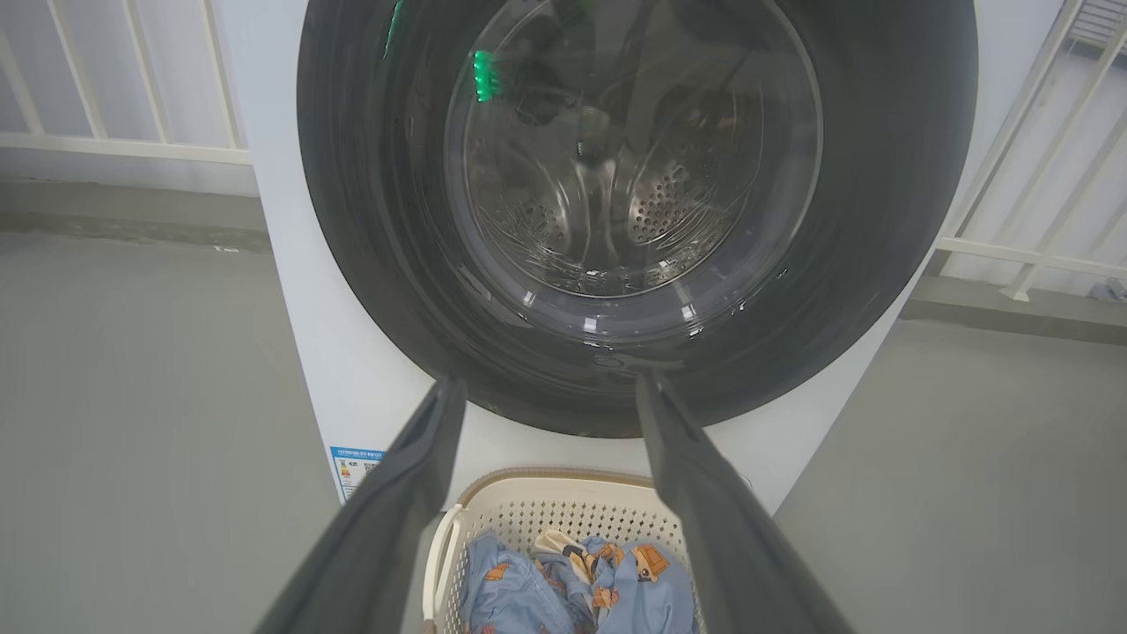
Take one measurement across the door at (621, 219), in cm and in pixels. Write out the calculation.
Real span ~ 45.7 cm
Edge pixels: (318, 219), (943, 219)
Apparent span = 943 - 318 = 625 px
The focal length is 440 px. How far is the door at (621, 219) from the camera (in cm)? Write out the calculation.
Distance from the camera = focal length * real span / apparent span = 440 * 45.7 / 625 = 32.2 cm
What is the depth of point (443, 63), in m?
0.300
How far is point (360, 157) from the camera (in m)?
0.306
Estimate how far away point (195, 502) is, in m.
0.543
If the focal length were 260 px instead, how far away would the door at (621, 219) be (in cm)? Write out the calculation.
Distance from the camera = focal length * real span / apparent span = 260 * 45.7 / 625 = 19.0 cm
